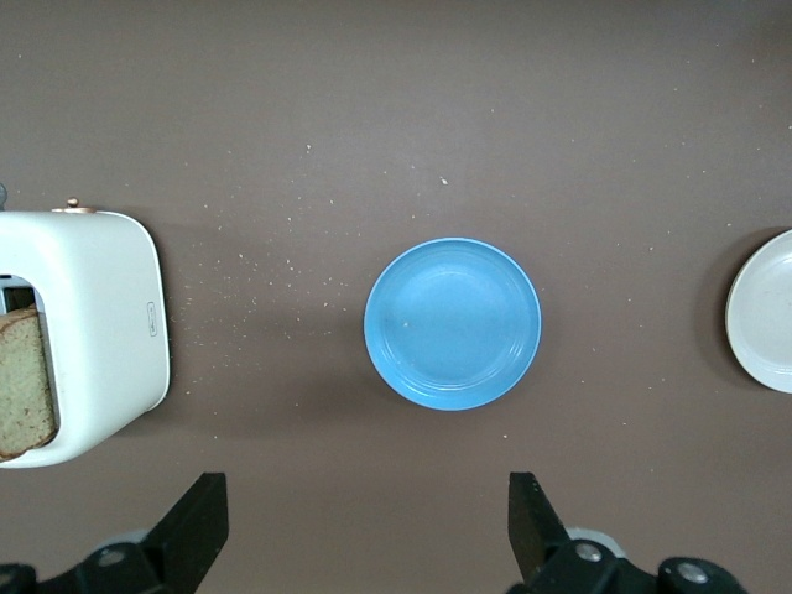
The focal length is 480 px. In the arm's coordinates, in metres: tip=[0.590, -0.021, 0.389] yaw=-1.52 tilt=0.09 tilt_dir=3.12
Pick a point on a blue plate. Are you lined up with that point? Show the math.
Blue plate: at (452, 322)
Going straight down, the gripper lands at: (393, 295)
Offset right in the picture ≈ 0.067 m
Offset up in the picture ≈ -0.033 m
Picture right, in the arm's axes = (cos(yaw), sin(yaw)) = (cos(-1.52), sin(-1.52)) = (0.051, -0.999)
Picture up, in the arm's axes = (-sin(yaw), cos(yaw)) = (0.999, 0.051)
Move = offset right × picture right + offset up × picture up = 0.067 × (0.051, -0.999) + (-0.033) × (0.999, 0.051) = (-0.030, -0.069) m
New position = tip + move = (0.590, -0.021) + (-0.030, -0.069) = (0.560, -0.090) m
Length of the move = √((-0.030)² + (-0.069)²) = 0.075 m
Lined up (within 0.02 m)? 0.075 ≥ 0.02, so no
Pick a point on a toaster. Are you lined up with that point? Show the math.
Toaster: at (87, 262)
Going straight down, the gripper lands at: (393, 295)
Offset right in the picture ≈ -0.265 m
Offset up in the picture ≈ 0.055 m
Picture right, in the arm's axes = (cos(yaw), sin(yaw)) = (cos(-1.52), sin(-1.52)) = (0.051, -0.999)
Picture up, in the arm's axes = (-sin(yaw), cos(yaw)) = (0.999, 0.051)
Move = offset right × picture right + offset up × picture up = -0.265 × (0.051, -0.999) + 0.055 × (0.999, 0.051) = (0.041, 0.268) m
New position = tip + move = (0.590, -0.021) + (0.041, 0.268) = (0.631, 0.247) m
Length of the move = √(0.041² + 0.268²) = 0.271 m
Lined up (within 0.02 m)? 0.271 ≥ 0.02, so no
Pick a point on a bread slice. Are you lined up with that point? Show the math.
Bread slice: at (29, 426)
Going straight down, the gripper lands at: (393, 295)
Offset right in the picture ≈ -0.292 m
Offset up in the picture ≈ -0.070 m
Picture right, in the arm's axes = (cos(yaw), sin(yaw)) = (cos(-1.52), sin(-1.52)) = (0.051, -0.999)
Picture up, in the arm's axes = (-sin(yaw), cos(yaw)) = (0.999, 0.051)
Move = offset right × picture right + offset up × picture up = -0.292 × (0.051, -0.999) + (-0.070) × (0.999, 0.051) = (-0.085, 0.288) m
New position = tip + move = (0.590, -0.021) + (-0.085, 0.288) = (0.505, 0.267) m
Length of the move = √((-0.085)² + 0.288²) = 0.300 m
Lined up (within 0.02 m)? 0.300 ≥ 0.02, so no
